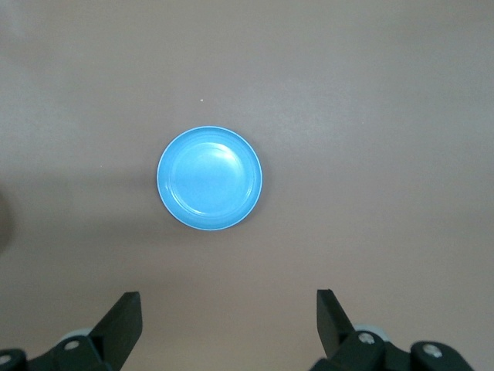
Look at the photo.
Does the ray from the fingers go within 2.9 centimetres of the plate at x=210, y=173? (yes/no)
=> No
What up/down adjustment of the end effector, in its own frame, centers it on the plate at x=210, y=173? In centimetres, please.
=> Up by 3.7 centimetres
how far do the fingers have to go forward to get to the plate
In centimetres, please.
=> 41.3 centimetres
